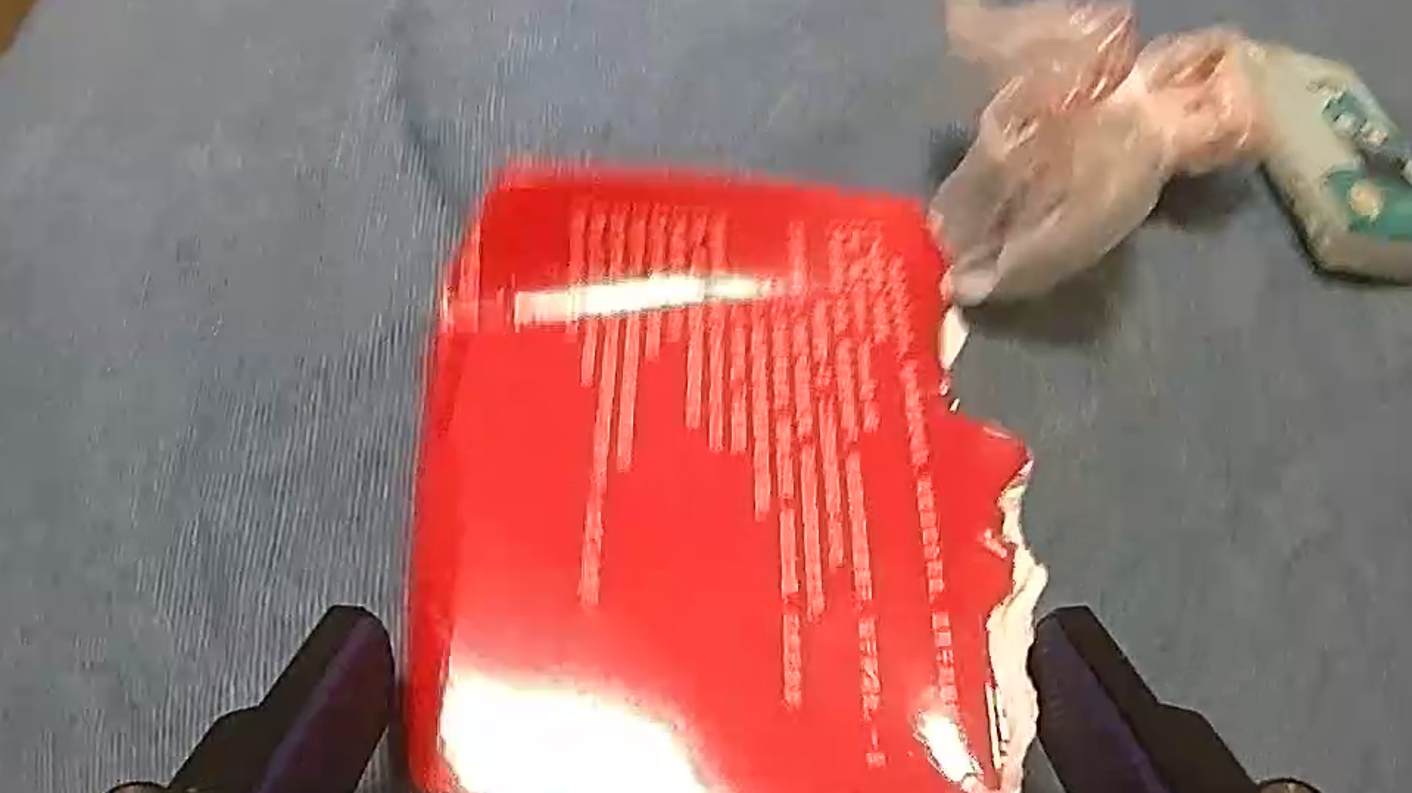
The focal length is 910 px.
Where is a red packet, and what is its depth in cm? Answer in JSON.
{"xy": [722, 583], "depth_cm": 11.3}
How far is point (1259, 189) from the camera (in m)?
0.211
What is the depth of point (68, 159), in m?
0.182
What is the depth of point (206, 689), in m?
0.121
